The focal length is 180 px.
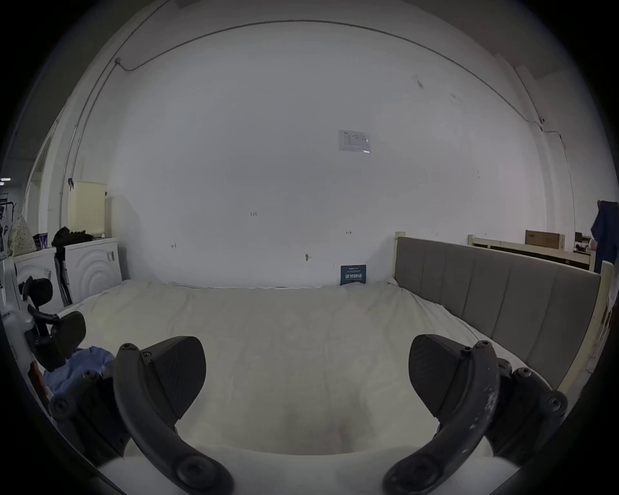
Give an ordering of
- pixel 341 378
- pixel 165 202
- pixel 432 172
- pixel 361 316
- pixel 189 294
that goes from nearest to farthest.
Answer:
pixel 341 378 < pixel 361 316 < pixel 189 294 < pixel 165 202 < pixel 432 172

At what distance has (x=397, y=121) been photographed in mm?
1088

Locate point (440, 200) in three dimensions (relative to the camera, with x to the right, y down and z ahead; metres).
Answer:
(1.032, -0.377, 1.177)

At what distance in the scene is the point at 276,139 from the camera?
3.502 ft

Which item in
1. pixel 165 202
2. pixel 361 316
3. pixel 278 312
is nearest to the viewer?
pixel 361 316

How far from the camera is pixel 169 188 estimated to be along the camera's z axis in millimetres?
1049

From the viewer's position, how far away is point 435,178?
115.4 cm

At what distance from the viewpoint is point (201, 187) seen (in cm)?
107.0

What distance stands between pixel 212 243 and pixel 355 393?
1158mm

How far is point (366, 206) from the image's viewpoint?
1.157 metres

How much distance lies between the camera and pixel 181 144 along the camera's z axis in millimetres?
1009

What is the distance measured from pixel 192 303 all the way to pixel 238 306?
0.821 feet

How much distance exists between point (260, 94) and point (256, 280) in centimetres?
135.5

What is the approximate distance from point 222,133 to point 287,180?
1.990 ft

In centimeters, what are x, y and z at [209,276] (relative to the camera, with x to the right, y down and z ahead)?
(-69.6, 19.4, 114.3)

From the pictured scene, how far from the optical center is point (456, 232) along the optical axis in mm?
1215

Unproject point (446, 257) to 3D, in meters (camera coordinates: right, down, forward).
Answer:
(0.573, 0.041, 0.629)

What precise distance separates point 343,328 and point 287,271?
63.7 centimetres

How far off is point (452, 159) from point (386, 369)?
1.671 metres

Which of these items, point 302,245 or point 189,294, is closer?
point 189,294

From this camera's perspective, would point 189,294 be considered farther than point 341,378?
Yes

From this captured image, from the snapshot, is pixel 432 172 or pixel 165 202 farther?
pixel 432 172

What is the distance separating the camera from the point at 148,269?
3.639 ft
